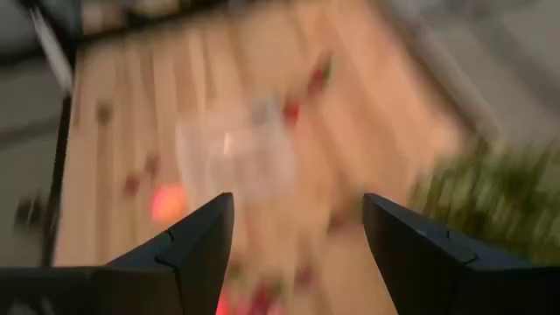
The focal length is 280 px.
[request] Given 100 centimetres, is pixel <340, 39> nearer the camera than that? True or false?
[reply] True.
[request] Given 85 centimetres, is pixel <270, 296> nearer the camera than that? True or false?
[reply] True.
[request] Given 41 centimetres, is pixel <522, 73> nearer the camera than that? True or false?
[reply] False.
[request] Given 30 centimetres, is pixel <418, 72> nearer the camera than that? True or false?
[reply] False.
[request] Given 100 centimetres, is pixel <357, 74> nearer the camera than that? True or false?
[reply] True.
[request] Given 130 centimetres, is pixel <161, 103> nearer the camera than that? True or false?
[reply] True.
